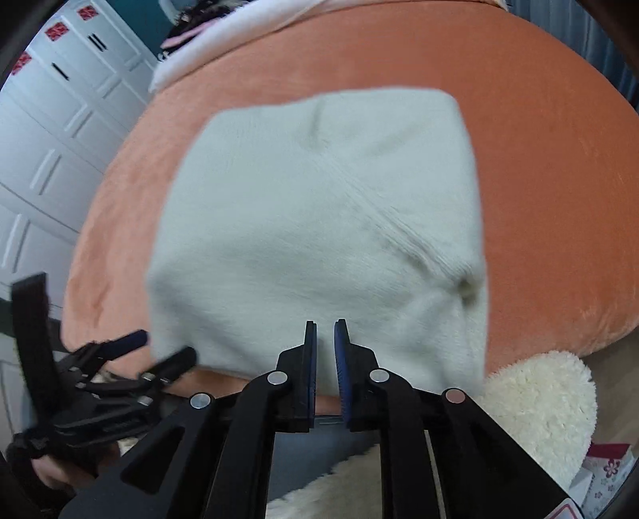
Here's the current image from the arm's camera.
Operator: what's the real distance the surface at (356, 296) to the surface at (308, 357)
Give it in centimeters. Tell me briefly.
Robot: About 5.6 cm apart.
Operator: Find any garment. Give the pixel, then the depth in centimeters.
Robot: (319, 220), 15.3 cm
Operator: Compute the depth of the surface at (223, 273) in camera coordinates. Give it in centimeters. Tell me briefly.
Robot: Maybe 16.0 cm.
